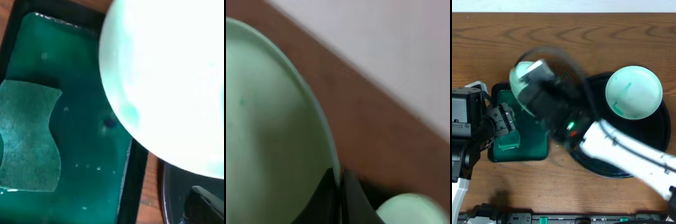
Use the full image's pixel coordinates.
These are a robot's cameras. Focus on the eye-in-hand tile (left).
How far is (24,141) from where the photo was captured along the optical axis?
11.05 inches

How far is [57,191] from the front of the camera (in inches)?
11.52

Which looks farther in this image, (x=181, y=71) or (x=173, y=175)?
(x=173, y=175)

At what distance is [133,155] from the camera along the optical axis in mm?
330

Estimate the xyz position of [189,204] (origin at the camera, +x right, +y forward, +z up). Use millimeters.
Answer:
(28, 98, -34)

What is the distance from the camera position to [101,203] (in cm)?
31.0

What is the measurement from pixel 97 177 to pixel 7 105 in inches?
5.36

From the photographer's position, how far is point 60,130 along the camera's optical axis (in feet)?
0.988

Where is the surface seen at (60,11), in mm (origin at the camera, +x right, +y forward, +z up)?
(-64, 309, 124)

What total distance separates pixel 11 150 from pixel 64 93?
0.091 m

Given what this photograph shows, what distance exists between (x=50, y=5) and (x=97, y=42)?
2.89 inches

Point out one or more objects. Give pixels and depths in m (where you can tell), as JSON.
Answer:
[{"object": "black tray", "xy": [179, 219]}, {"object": "green sponge", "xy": [27, 138], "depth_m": 0.282}]

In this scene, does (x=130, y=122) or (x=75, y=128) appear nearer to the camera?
(x=130, y=122)

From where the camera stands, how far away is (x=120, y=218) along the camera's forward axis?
1.035 feet

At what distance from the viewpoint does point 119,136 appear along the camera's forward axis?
0.327m

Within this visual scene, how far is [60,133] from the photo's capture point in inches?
11.83

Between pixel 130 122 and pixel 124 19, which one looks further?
pixel 130 122

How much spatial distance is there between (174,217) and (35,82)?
244 millimetres
